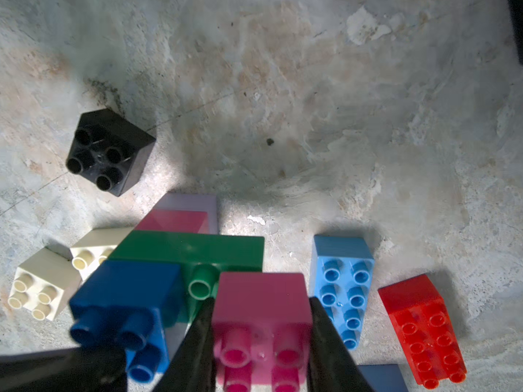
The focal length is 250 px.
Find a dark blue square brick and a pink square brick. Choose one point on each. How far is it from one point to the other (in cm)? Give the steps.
Dark blue square brick: pixel (128, 294), depth ≈ 8.3 cm
Pink square brick: pixel (260, 318), depth ≈ 7.3 cm
Difference in the image plane ≈ 4.4 cm
Depth difference = 8.3 − 7.3 = 1.0 cm
Total distance = √(difference in the image plane² + depth difference²) = √(4.4² + 1.0²) = 4.5 cm
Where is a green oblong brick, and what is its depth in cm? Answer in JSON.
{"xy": [189, 248], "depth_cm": 10.3}
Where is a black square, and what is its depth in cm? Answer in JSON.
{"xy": [109, 150], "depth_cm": 12.0}
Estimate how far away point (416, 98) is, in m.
0.126
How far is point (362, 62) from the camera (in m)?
0.122
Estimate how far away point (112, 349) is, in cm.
7.5
